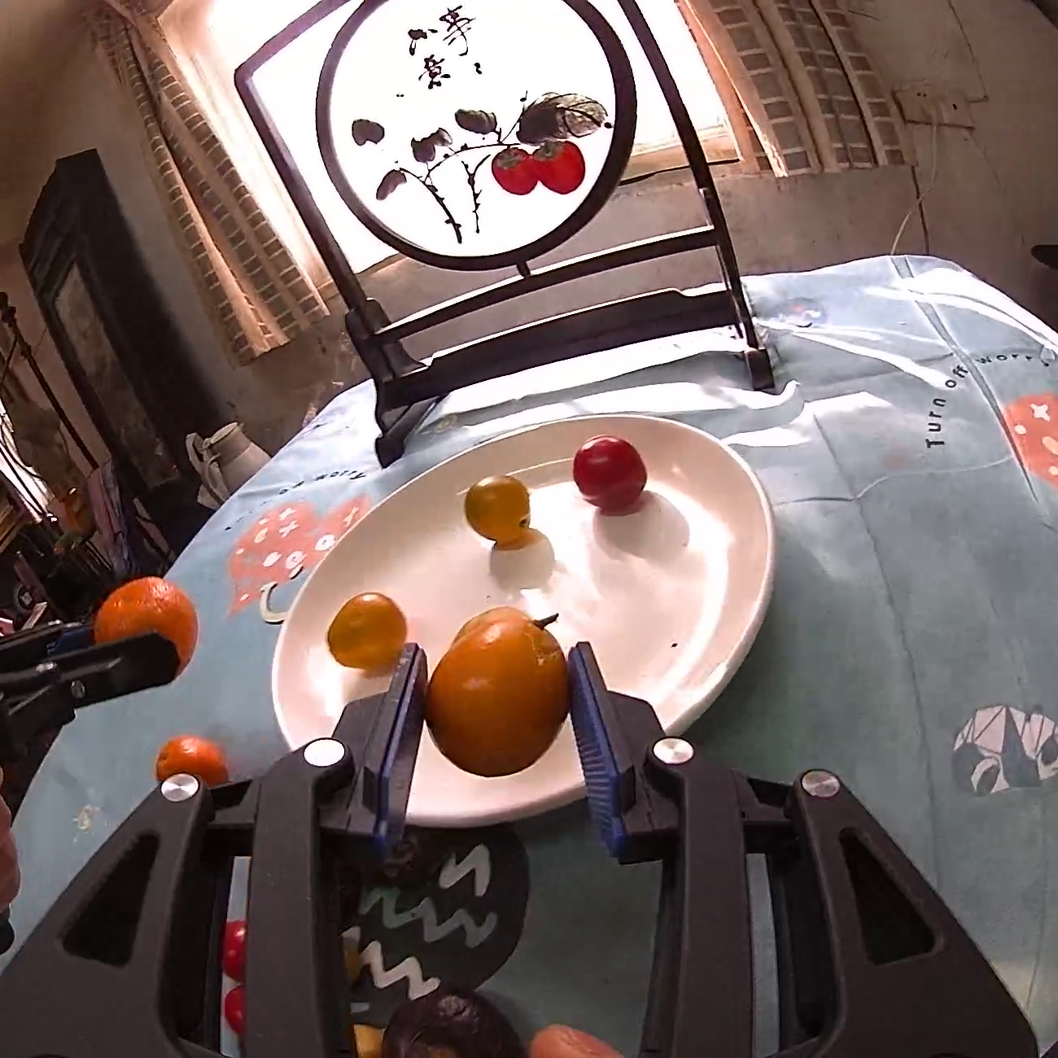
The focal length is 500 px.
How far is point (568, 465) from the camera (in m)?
0.313
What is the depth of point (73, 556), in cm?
253.2
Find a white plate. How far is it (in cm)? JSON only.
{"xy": [667, 585], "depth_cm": 21.3}
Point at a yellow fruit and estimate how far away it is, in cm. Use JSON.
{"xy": [496, 509], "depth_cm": 26.8}
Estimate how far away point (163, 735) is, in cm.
27.8
